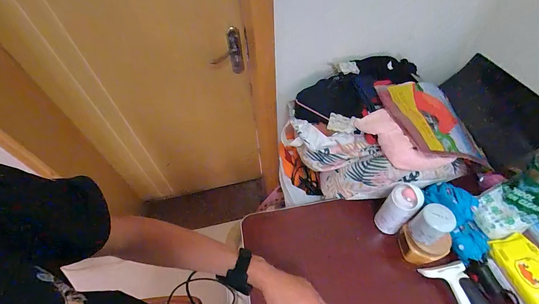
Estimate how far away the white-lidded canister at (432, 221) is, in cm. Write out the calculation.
Endpoints: (410, 236), (451, 210)
Actual size ≈ 10.8 cm
Apparent size = √((451 - 410)² + (236 - 210)²) = 49 px
Focal length ≈ 260 px
Depth = focal length · actual size / apparent size = 260 · 10.8 / 49 = 57.3 cm
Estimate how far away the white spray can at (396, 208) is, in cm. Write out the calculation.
Endpoints: (417, 186), (379, 230)
Actual size ≈ 15.1 cm
Apparent size = √((417 - 379)² + (230 - 186)²) = 58 px
Depth = focal length · actual size / apparent size = 260 · 15.1 / 58 = 67.7 cm
